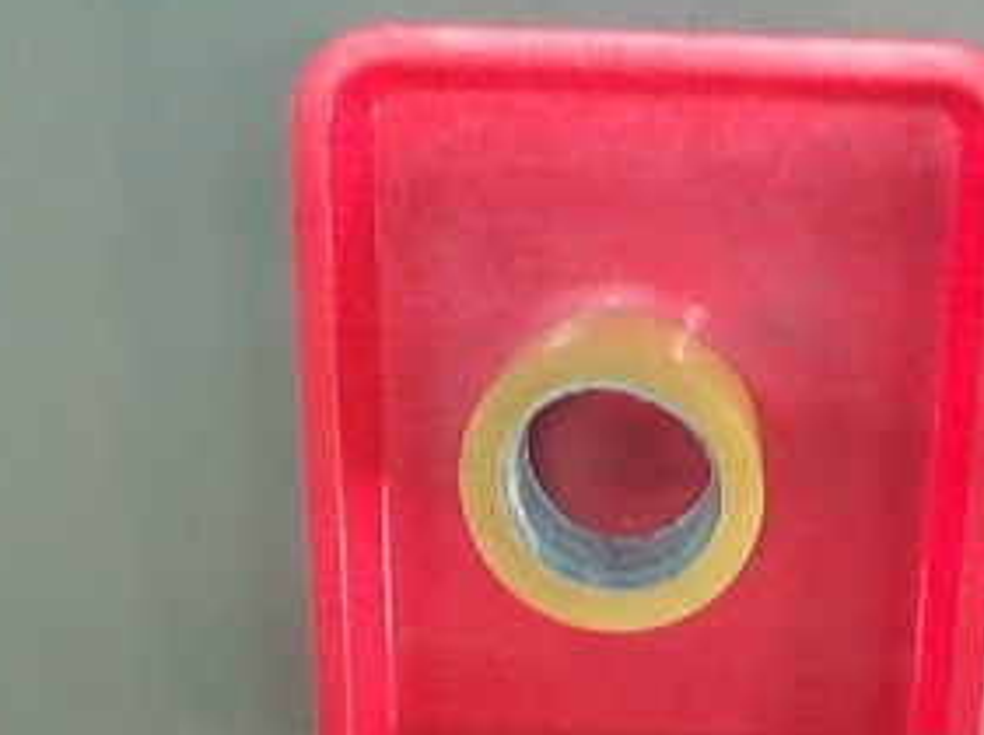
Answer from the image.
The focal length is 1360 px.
Question: which is smaller irl, the tape at (600, 582) or the red tray at (803, 204)
Answer: tape

Question: In the picture, would the red tray at (803, 204) be moved right or left to get to the tape at (600, 582)?
Answer: left

Question: To get to the red tray at (803, 204), what vertical direction in the photo does the tape at (600, 582) need to move in?
Answer: up

